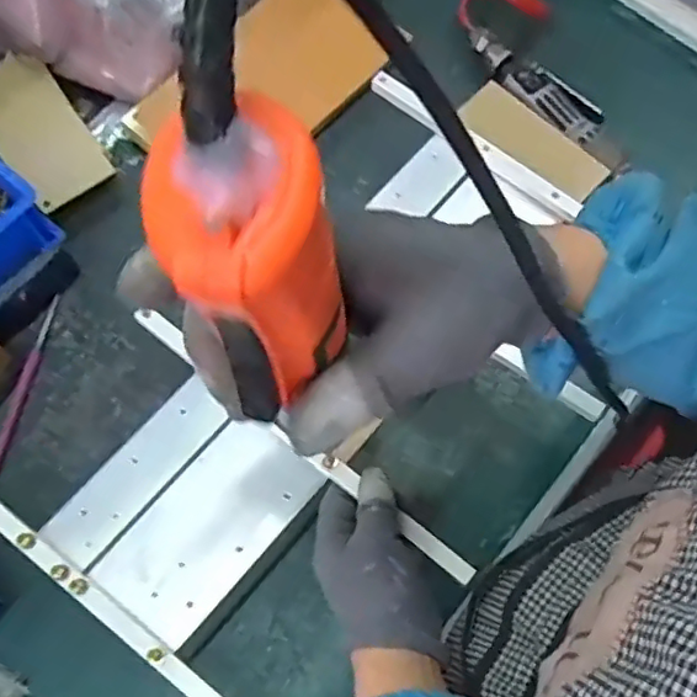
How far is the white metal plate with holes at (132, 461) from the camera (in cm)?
46.3
